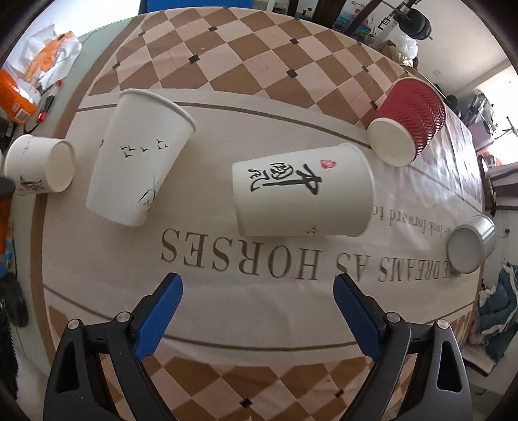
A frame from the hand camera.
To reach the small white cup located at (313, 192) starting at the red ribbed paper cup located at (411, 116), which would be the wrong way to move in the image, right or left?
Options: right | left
right
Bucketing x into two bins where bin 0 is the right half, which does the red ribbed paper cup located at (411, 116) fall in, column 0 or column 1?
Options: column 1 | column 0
column 0
